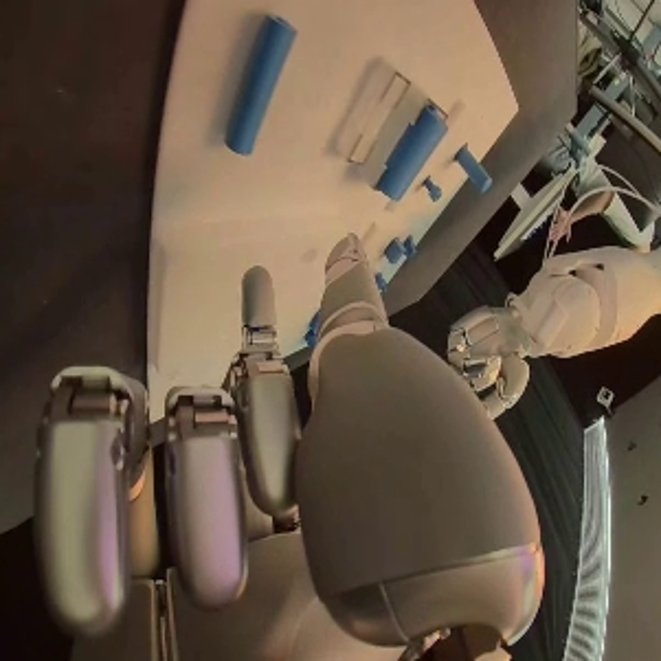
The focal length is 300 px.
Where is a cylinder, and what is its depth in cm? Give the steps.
Position in the image: (411, 150)
Edge pixels: (384, 192), (439, 111)
Apparent span = sqrt((439 - 384)^2 + (192 - 111)^2) = 98 px
Real span: about 6.1 cm
Depth = focal length * real span / apparent span = 300 * 6.1 / 98 = 18.7 cm
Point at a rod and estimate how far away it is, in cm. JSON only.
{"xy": [260, 82], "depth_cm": 9.9}
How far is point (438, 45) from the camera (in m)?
0.14
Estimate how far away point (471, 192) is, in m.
0.40
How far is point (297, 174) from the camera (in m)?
0.17
